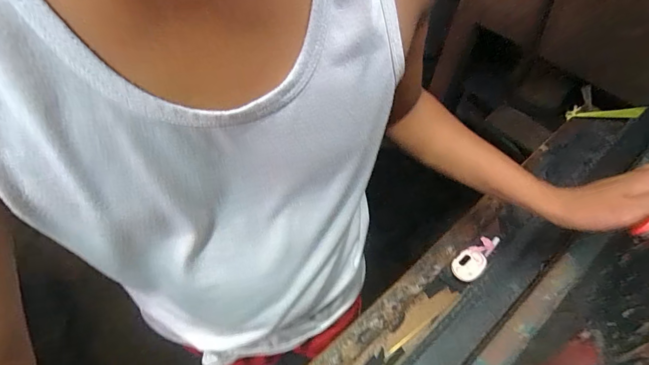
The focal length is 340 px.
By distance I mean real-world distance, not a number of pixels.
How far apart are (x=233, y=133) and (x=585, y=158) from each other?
71.6cm

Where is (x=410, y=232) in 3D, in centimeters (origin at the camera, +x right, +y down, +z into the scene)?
(15.2, 8.8, 60.8)

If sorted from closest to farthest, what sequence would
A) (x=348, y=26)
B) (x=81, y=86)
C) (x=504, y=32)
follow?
1. (x=81, y=86)
2. (x=348, y=26)
3. (x=504, y=32)

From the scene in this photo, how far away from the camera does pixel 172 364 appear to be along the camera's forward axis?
4.216 feet

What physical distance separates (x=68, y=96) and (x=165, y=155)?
56mm

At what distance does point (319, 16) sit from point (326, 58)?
0.079 ft

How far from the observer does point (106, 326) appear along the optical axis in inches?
49.82

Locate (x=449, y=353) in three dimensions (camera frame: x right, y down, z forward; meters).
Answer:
(0.163, 0.223, 0.446)

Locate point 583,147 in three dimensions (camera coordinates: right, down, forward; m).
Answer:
(0.518, -0.070, 0.684)

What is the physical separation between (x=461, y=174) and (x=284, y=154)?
305 millimetres

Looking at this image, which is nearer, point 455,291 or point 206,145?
point 206,145

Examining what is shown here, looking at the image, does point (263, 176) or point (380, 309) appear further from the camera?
point (380, 309)

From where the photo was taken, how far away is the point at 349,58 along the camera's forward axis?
221 millimetres

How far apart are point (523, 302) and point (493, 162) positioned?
182 millimetres

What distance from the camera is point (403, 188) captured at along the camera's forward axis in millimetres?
628

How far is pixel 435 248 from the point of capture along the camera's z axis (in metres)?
0.54

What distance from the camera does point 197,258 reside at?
0.30m

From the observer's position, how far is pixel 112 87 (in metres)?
0.18

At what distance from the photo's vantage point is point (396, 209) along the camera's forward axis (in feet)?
2.05

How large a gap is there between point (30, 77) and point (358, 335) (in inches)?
17.54

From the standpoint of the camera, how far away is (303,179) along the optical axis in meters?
0.27

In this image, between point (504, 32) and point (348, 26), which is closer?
point (348, 26)

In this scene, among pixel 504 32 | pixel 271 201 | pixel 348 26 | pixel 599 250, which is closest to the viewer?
pixel 348 26
